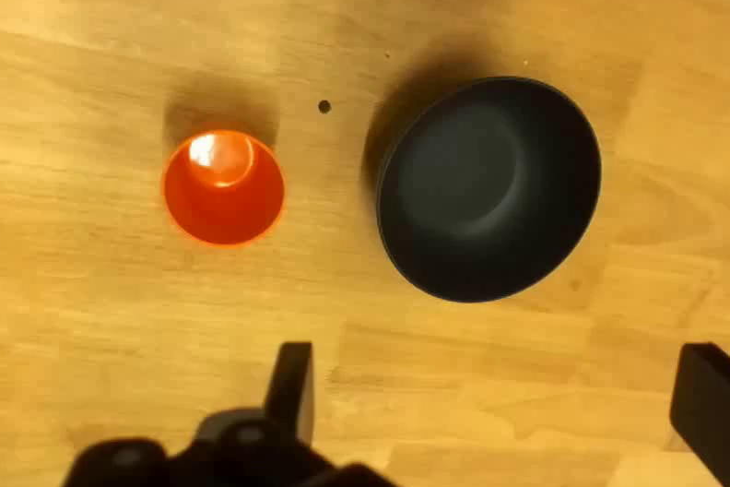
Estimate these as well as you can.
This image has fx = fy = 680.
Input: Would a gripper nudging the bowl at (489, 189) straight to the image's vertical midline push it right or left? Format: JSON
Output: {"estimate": "left"}
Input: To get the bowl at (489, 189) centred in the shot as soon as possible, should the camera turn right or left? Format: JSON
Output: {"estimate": "right"}
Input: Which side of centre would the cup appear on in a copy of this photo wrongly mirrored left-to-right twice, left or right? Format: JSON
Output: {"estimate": "left"}
